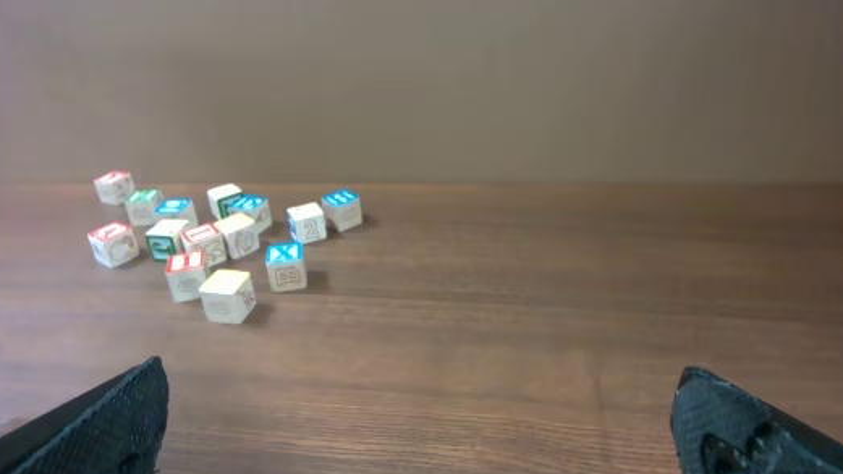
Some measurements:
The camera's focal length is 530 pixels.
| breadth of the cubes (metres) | 0.038 |
